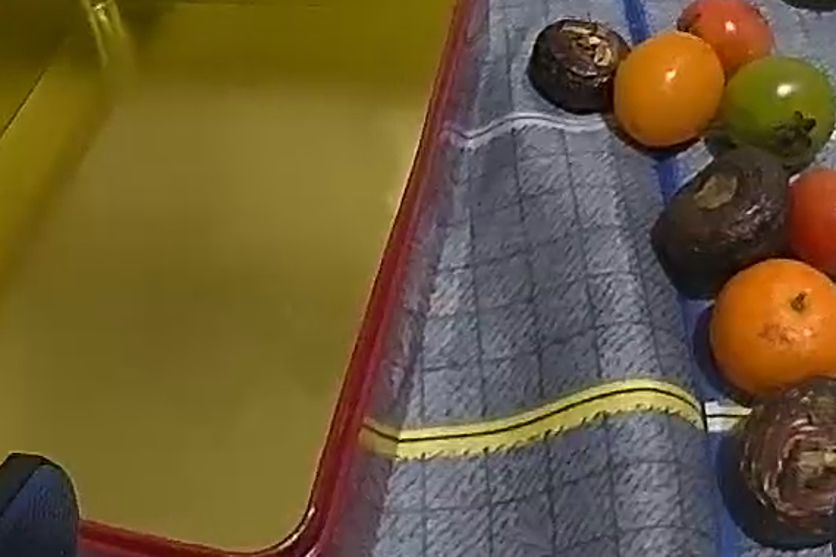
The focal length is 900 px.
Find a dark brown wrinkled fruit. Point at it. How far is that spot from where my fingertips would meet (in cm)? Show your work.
Where the fingertips would meet: pixel (450, 432), depth ≈ 13.1 cm
Dark brown wrinkled fruit: pixel (575, 57), depth ≈ 29.8 cm
Ahead = object depth - fingertip depth = 29.8 - 13.1 = 16.7 cm
Right of the fingertips ≈ 4.2 cm
Down from the fingertips ≈ -8.2 cm
Total distance = sqrt(ahead^2 + right^2 + down^2) = sqrt(16.7^2 + 4.2^2 + (-8.2)^2) = 19.1 cm
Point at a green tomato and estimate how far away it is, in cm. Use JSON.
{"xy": [779, 103], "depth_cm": 26.4}
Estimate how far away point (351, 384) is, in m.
0.18
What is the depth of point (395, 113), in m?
0.31
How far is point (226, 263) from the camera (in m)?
0.27
